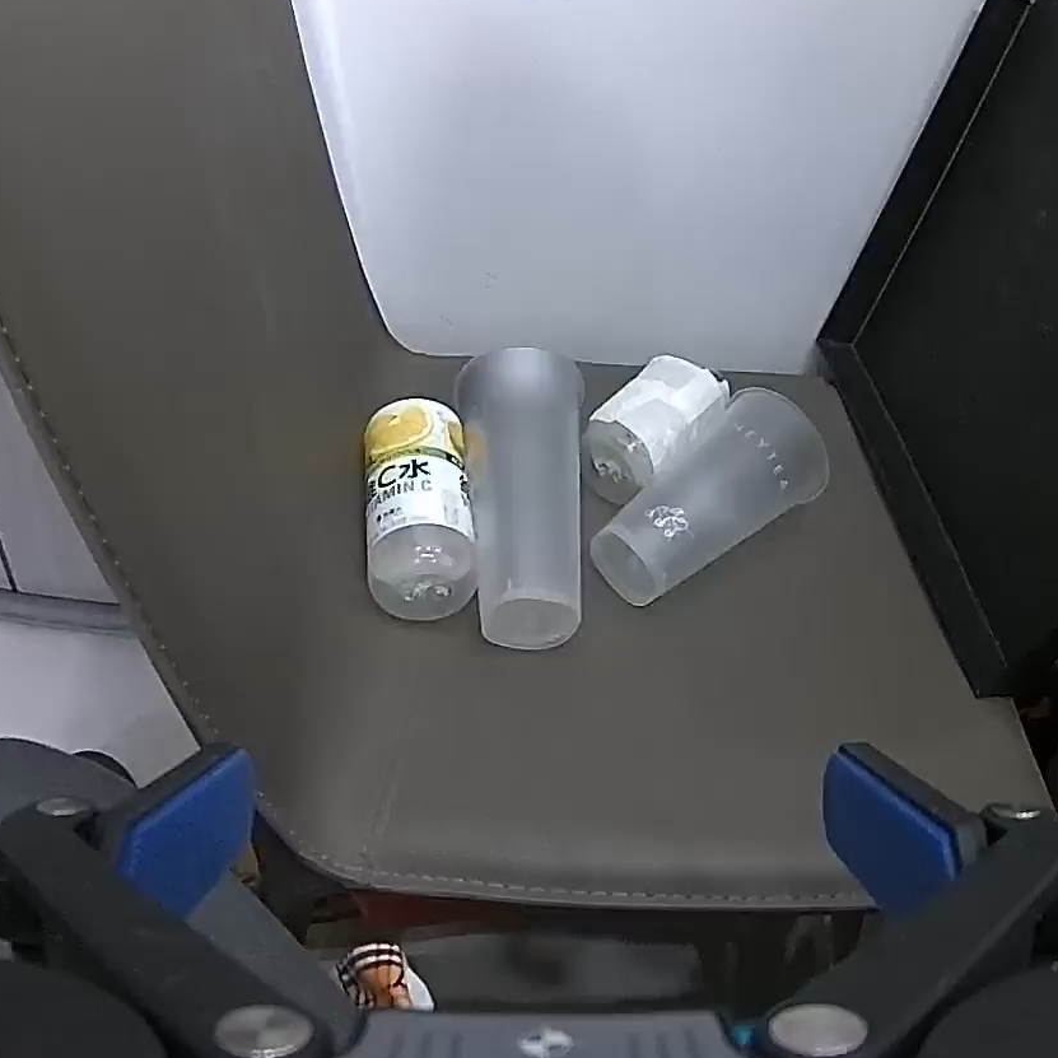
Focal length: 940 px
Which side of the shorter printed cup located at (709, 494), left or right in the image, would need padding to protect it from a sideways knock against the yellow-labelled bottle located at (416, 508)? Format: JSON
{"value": "left"}

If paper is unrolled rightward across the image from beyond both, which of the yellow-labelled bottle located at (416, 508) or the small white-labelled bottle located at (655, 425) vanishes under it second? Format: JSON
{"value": "the small white-labelled bottle"}

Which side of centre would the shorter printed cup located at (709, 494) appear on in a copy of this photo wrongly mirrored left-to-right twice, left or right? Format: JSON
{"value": "right"}

